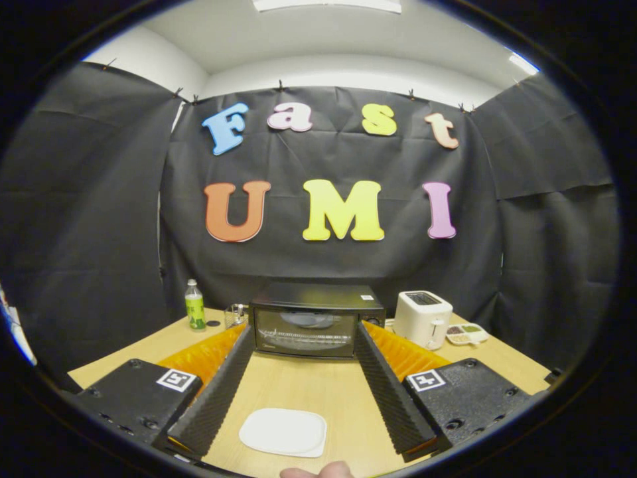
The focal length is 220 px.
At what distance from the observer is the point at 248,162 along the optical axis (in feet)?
3.044

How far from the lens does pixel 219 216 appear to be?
2.910 ft

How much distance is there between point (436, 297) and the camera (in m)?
0.580

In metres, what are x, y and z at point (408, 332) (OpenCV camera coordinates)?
(0.257, 0.297, 0.519)

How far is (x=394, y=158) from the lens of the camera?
946 mm

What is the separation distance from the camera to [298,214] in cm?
90.8

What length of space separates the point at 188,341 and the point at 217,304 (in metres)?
0.349

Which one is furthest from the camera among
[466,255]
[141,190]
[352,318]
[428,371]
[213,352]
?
[466,255]

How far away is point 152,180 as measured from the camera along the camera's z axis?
76.7 cm

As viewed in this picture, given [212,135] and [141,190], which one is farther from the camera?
[212,135]

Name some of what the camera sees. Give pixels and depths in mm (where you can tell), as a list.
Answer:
- small glass (235, 315)
- flat white plate-like slab (283, 431)
- white pop-up toaster (422, 318): 480 mm
- person (317, 471)
- small divided dish (466, 332): 534 mm
- black toaster oven (314, 320): 446 mm

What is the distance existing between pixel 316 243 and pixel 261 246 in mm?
225

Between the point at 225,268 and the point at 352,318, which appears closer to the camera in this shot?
the point at 352,318

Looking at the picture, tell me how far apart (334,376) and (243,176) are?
95.2 centimetres

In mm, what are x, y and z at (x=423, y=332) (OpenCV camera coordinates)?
(283, 281, 480)

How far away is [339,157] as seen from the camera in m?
0.943

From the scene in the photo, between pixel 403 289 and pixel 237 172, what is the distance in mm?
963

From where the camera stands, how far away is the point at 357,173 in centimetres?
94.4
